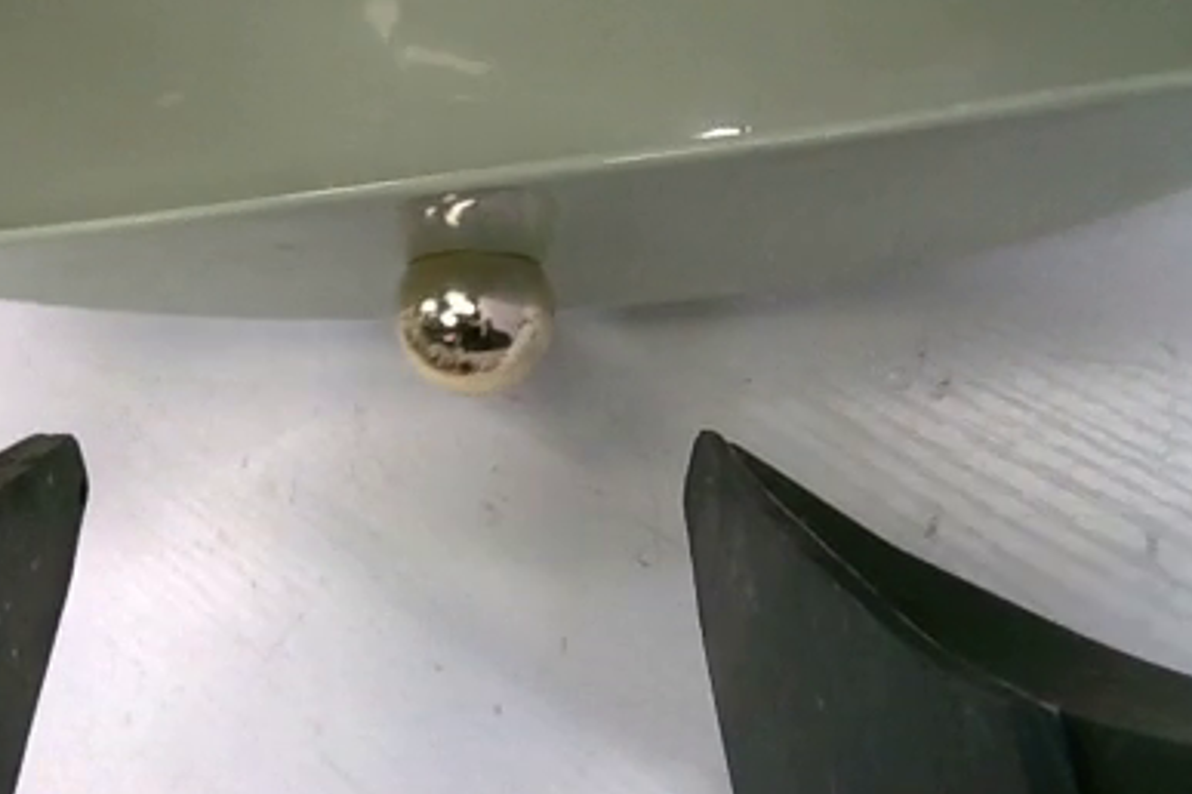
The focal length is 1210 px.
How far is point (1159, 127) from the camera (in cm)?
11.7
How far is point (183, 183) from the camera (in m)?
0.23
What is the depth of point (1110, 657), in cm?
8.4
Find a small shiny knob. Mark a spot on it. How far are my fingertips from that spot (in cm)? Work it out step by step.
Where the fingertips would meet: pixel (380, 470), depth: about 14.9 cm
Small shiny knob: pixel (475, 315), depth: about 16.6 cm
Forward = object depth - fingertip depth = 16.6 - 14.9 = 1.7 cm
Right of the fingertips: about 1.2 cm
Down from the fingertips: about -1.9 cm
Straight-line distance = sqrt(forward^2 + right^2 + down^2) = sqrt(1.7^2 + 1.2^2 + (-1.9)^2) = 2.8 cm
